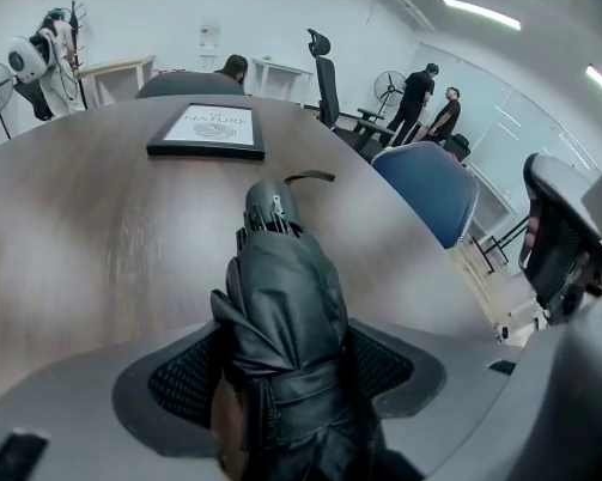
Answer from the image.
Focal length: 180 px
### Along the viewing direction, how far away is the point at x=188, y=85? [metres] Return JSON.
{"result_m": 0.433}

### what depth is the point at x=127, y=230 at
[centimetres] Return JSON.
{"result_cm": 10.9}

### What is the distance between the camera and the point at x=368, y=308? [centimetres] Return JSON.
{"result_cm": 15.0}

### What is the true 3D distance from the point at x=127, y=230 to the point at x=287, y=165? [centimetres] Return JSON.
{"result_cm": 19.6}

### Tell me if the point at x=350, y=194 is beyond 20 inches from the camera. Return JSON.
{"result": false}

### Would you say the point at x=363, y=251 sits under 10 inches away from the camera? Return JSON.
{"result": true}

